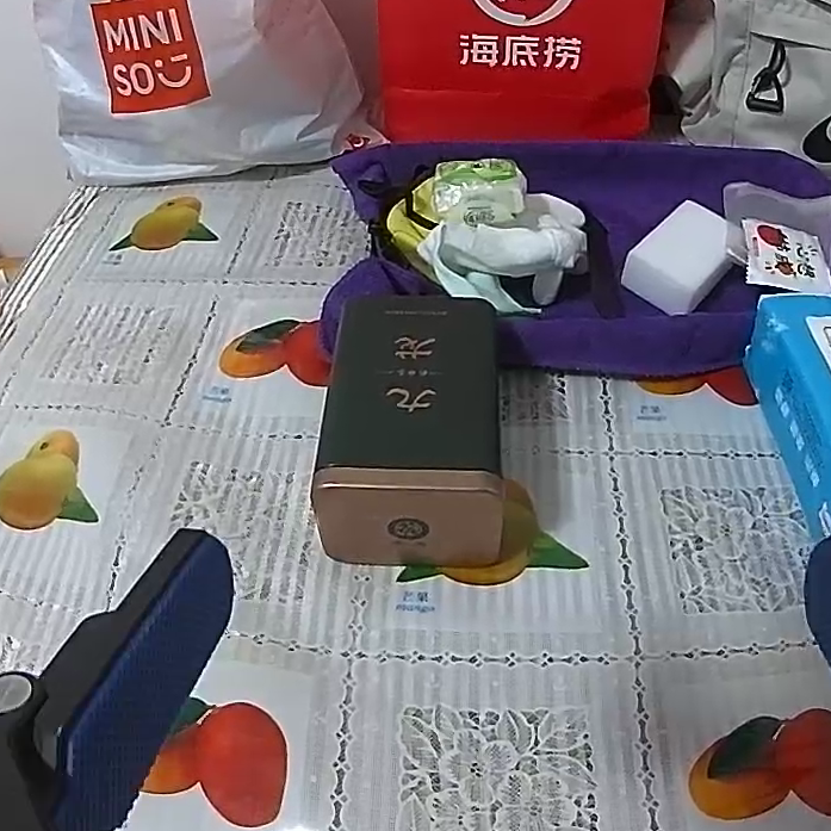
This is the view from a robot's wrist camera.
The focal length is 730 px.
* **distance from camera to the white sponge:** 45.2 centimetres
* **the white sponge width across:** 5.4 centimetres
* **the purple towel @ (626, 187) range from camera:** 56.5 centimetres
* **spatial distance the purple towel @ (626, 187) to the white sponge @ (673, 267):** 13.5 centimetres
